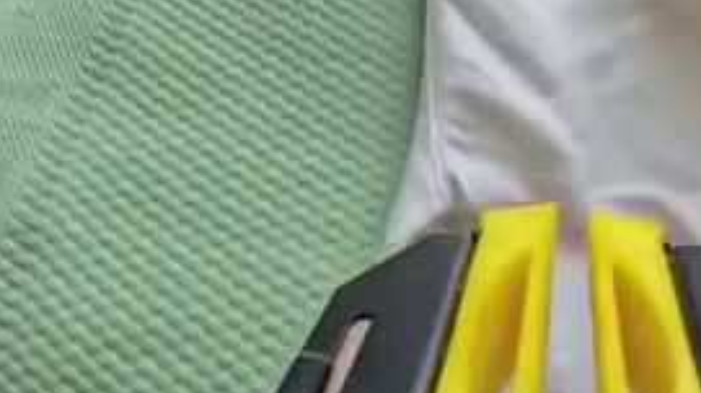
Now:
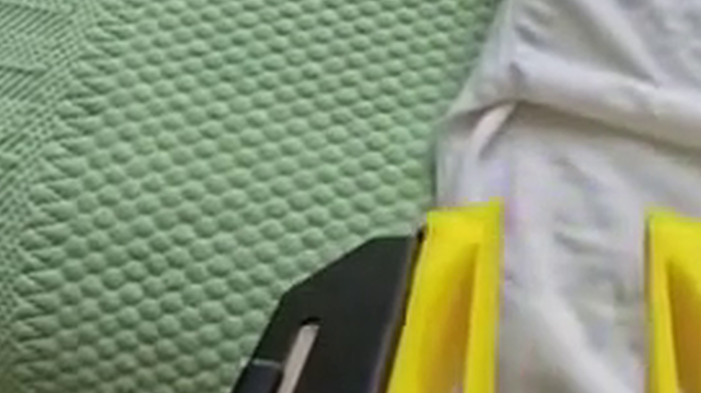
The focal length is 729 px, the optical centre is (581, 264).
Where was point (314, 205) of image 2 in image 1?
[227, 330]
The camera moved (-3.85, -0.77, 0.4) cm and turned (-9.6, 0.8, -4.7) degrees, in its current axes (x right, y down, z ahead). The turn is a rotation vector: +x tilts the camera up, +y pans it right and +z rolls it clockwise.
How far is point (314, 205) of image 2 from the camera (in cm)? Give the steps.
In image 1: (227, 330)
Lens distortion: too large to triangulate
Depth by eye ≈ 23.4 cm
